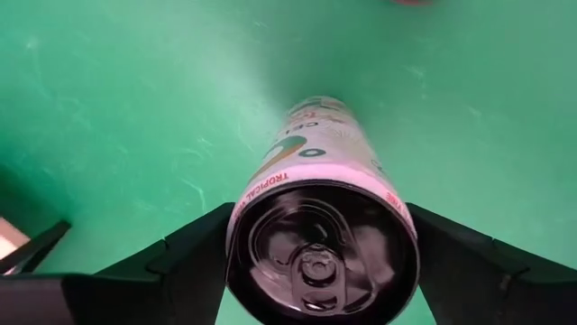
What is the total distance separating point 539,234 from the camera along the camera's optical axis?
247mm

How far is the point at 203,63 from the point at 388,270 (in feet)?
0.69

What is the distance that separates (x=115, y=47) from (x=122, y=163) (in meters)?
0.10

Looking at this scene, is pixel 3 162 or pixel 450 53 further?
pixel 3 162

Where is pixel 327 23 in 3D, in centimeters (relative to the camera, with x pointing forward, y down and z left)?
(21.9, -10.7, -2.7)

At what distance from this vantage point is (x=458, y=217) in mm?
253

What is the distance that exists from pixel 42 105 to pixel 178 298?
284 millimetres

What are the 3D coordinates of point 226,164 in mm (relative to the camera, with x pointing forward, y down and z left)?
(258, -1, 57)

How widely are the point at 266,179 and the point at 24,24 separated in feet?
0.92

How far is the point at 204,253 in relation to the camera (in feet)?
0.25

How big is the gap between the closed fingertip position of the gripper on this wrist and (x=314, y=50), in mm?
158

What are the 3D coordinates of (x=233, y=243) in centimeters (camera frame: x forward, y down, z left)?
(8.6, 2.3, 1.7)

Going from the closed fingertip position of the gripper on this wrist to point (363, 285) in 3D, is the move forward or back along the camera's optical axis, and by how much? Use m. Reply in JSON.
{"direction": "back", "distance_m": 0.027}

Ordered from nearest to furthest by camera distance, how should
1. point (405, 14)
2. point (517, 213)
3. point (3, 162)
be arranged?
point (405, 14) < point (517, 213) < point (3, 162)

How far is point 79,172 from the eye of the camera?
0.27 meters

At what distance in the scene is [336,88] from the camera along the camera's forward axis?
9.19 inches

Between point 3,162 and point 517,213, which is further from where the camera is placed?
point 3,162

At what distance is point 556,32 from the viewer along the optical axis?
0.657ft

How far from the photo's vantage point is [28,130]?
0.868 feet

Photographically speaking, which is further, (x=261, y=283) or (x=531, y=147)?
(x=531, y=147)

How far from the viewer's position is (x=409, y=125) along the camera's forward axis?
0.23 metres

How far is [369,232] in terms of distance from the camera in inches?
3.17

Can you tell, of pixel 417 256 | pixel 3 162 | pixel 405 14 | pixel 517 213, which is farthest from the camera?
pixel 3 162

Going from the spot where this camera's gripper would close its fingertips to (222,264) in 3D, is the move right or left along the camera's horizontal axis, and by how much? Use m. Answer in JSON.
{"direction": "left", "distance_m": 0.031}

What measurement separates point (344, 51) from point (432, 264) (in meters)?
0.18

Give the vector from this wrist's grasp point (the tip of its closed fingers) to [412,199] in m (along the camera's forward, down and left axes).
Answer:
(0.144, 0.010, -0.096)

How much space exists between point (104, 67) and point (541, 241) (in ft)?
1.30
